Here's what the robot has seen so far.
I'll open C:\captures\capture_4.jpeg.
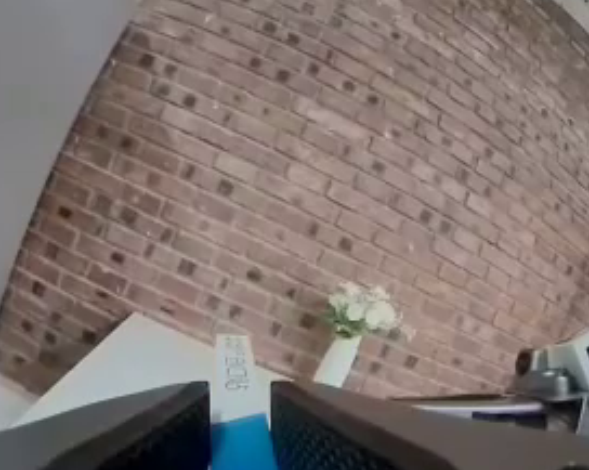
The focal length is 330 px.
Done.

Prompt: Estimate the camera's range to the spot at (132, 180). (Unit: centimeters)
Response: 78 cm from the camera.

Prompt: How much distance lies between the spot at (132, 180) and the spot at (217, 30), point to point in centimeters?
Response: About 49 cm, straight-line.

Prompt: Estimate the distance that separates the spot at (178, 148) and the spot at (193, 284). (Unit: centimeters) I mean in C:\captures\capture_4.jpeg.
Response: roughly 37 cm

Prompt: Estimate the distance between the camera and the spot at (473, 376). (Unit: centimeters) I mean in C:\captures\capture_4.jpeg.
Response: It's 105 cm away.

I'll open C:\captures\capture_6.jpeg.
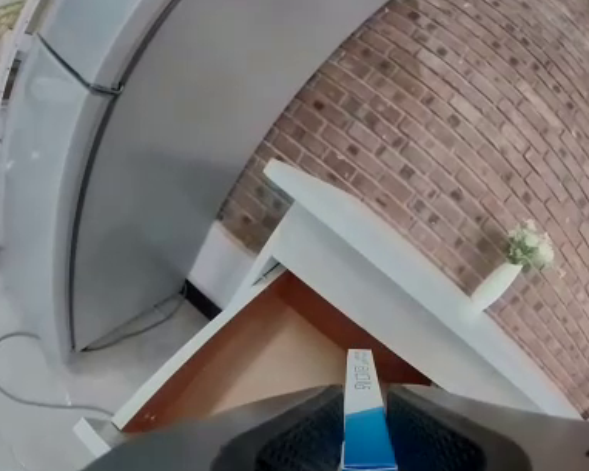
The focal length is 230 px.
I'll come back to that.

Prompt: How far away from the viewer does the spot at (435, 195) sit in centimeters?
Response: That's 66 cm.

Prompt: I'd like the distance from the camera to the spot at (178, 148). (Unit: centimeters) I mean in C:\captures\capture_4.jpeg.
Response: The depth is 81 cm.

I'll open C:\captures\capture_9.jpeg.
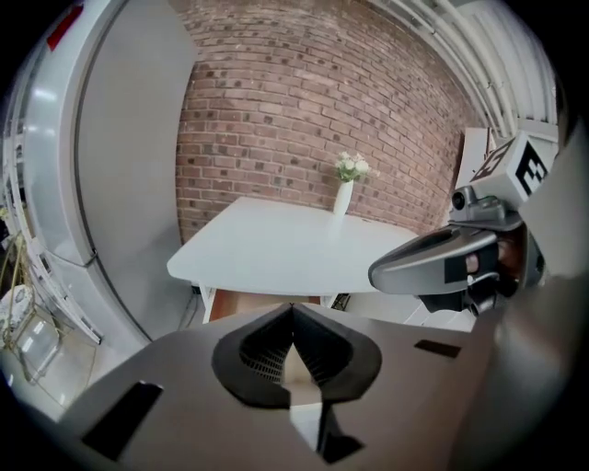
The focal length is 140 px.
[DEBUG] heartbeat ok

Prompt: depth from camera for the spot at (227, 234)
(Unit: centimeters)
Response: Around 33 cm.

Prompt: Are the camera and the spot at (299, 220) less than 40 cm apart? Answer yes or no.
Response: no

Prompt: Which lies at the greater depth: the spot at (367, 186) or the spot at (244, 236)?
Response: The spot at (367, 186) is the farther one.

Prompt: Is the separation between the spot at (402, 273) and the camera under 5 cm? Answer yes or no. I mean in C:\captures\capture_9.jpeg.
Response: no

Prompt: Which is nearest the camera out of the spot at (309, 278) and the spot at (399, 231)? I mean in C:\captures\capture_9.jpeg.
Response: The spot at (309, 278) is nearer the lens.

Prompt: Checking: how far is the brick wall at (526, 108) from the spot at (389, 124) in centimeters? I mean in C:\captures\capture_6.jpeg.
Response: Estimated: 50 cm.

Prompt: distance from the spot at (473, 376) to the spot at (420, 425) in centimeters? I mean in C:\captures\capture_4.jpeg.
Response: I'd say 123 cm.

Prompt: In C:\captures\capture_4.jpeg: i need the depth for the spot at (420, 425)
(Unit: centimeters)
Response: Somewhere near 7 cm.

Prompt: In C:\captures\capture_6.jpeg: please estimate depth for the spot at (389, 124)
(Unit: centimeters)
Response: About 69 cm from the camera.

